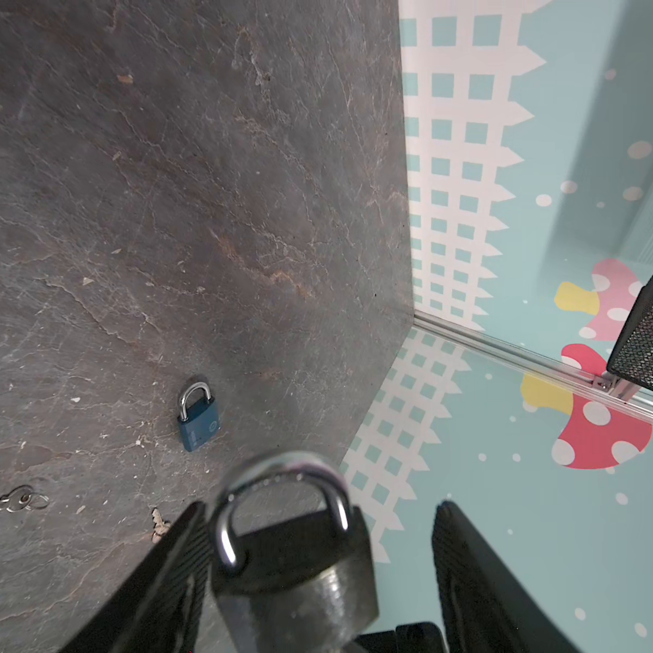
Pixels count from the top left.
**Which of the loose key at <10, 501> or the dark padlock at <295, 578> could a straight wire from the camera reach using the shorter length?**
the dark padlock

**For an observer way out past the loose key at <10, 501> and the dark padlock at <295, 578>, facing the camera, which would be the foreground object, the dark padlock at <295, 578> or the loose key at <10, 501>?**
the loose key

**To reach the loose key at <10, 501> starting at the dark padlock at <295, 578>, which would be the wrong way to move in the image, left or right?**
right

**Consider two statements: the loose key at <10, 501> is to the right of the dark padlock at <295, 578>, and the loose key at <10, 501> is to the left of the dark padlock at <295, 578>. Which statement fails, the second claim or the first claim?**
the first claim

